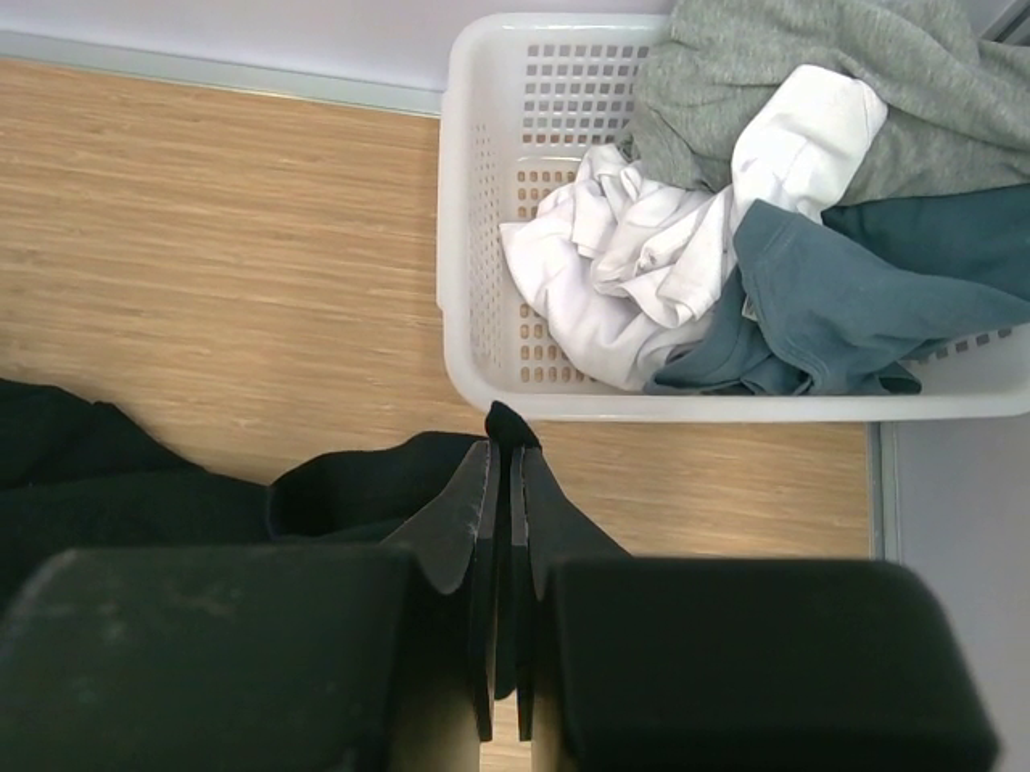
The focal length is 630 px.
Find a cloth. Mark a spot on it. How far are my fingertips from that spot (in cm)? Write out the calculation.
Where the fingertips would meet: at (505, 461), depth ≈ 14.9 cm
Cloth: at (623, 258), depth ≈ 40.4 cm
Ahead = object depth - fingertip depth = 40.4 - 14.9 = 25.5 cm
Right of the fingertips ≈ 7.1 cm
Down from the fingertips ≈ -10.0 cm
Distance = √(ahead² + right² + down²) = √(25.5² + 7.1² + (-10.0)²) = 28.3 cm
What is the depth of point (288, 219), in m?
0.47
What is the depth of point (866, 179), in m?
0.39
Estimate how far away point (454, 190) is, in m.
0.36
